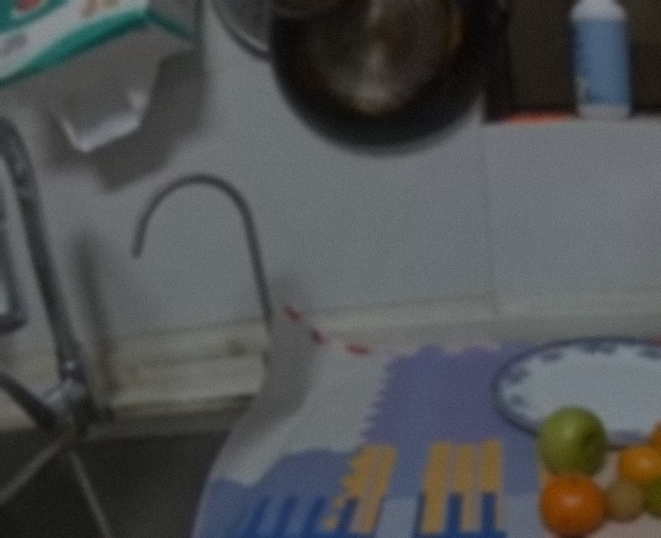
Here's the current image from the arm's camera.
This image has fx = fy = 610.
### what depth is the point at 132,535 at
686 mm

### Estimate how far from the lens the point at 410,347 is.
660 mm

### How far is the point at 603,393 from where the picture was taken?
495 mm

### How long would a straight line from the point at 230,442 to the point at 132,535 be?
278 mm

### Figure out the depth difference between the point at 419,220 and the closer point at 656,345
88 mm

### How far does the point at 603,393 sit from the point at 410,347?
228 mm

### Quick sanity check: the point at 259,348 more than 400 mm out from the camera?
Yes

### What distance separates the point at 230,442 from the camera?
534 mm

